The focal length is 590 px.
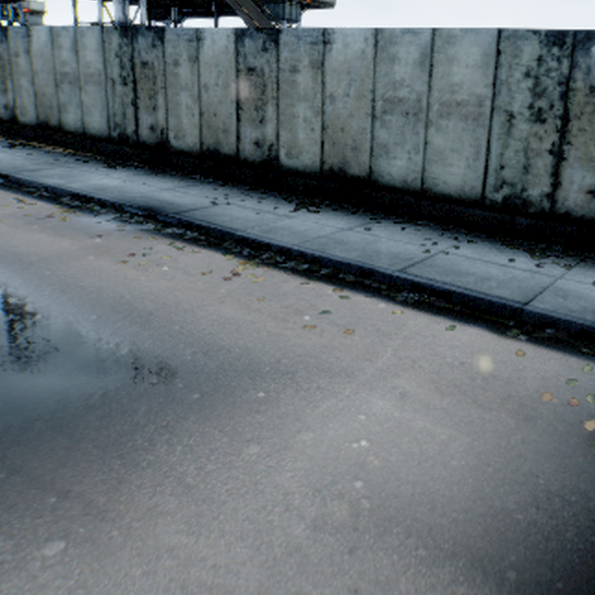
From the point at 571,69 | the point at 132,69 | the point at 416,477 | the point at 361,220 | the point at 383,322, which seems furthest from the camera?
the point at 132,69

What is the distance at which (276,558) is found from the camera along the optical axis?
147 inches

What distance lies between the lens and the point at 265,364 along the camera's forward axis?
601 cm

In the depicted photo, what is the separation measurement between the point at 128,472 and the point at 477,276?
5.23m

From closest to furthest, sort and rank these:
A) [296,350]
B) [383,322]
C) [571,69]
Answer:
[296,350], [383,322], [571,69]

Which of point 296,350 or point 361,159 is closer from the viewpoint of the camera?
point 296,350

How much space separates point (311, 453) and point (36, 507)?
1.83 m

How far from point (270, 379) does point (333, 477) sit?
5.01ft

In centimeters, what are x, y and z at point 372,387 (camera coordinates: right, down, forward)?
(73, 82, 557)

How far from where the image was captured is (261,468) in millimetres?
4516

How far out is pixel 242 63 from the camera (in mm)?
12767

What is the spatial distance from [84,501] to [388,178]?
27.4 feet

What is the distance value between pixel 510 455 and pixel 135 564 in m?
2.72

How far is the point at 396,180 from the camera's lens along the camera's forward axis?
1098 centimetres

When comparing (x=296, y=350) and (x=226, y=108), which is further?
(x=226, y=108)

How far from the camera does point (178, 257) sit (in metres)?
9.24

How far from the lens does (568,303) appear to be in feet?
22.9

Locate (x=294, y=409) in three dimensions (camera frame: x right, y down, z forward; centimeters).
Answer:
(1, 94, 524)

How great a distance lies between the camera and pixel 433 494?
4.18 metres

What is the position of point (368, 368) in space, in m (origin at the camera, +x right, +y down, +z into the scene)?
(0.74, 0.69, 5.91)

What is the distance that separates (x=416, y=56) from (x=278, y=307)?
561 cm

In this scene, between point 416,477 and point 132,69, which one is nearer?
point 416,477

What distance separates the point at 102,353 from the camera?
6272 millimetres
